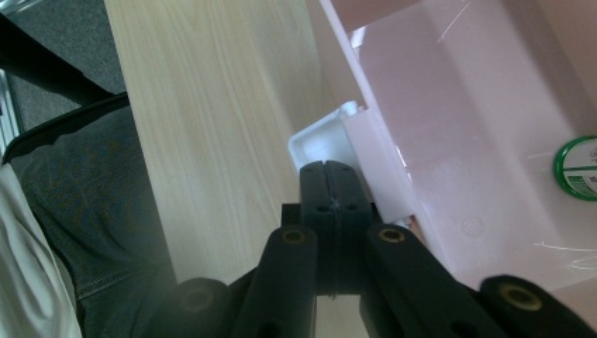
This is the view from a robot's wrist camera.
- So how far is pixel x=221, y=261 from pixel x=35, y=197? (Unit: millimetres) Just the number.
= 241
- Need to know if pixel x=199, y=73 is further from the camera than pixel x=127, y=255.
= no
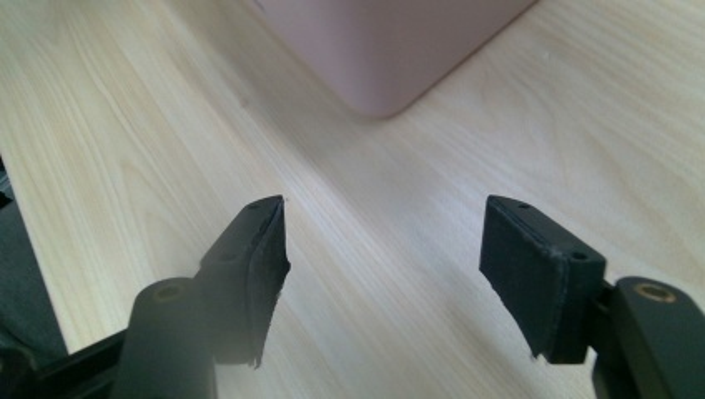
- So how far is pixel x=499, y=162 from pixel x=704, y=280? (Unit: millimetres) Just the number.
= 85
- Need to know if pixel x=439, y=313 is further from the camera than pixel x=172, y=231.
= no
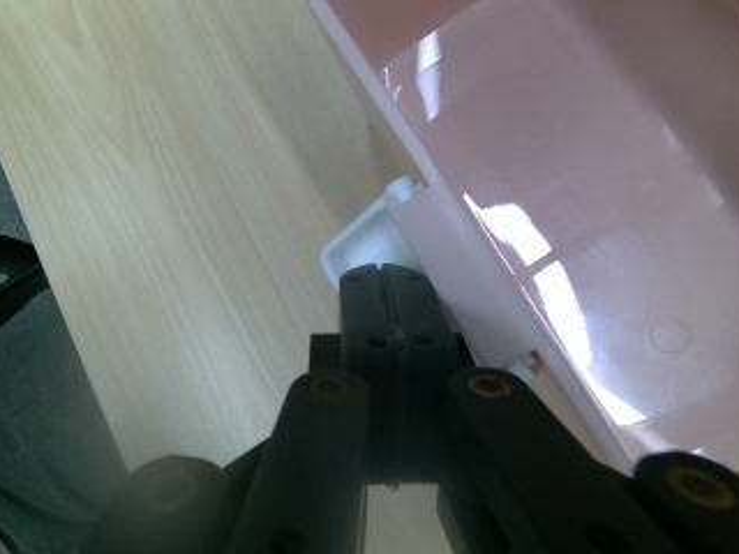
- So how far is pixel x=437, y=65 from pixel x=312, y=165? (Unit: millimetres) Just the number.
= 68
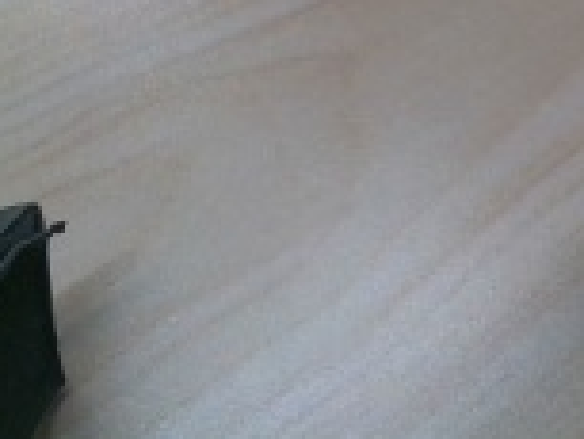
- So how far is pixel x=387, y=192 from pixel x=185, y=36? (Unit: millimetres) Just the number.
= 41
